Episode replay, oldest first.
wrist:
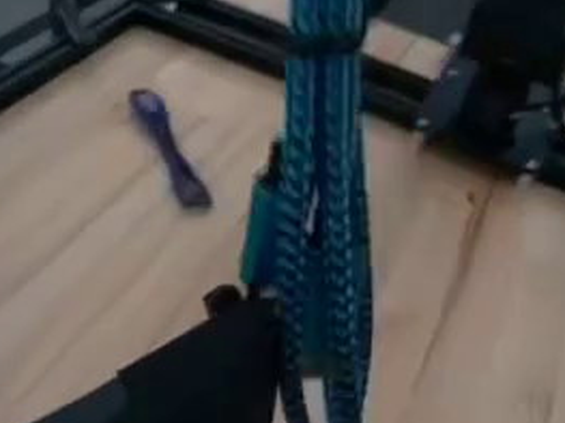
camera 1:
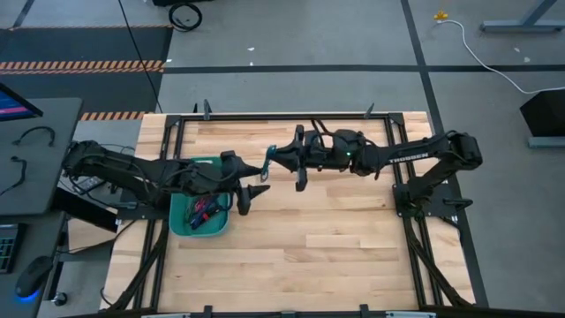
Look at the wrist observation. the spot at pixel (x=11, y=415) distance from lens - 16.3 inches.
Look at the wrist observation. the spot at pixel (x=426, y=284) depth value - 20.5 inches.
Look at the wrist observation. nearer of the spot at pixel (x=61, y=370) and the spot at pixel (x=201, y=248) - The spot at pixel (x=61, y=370).
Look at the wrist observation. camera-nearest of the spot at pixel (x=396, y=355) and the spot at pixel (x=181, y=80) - The spot at pixel (x=396, y=355).
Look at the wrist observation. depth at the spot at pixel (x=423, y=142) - 25.8 inches.
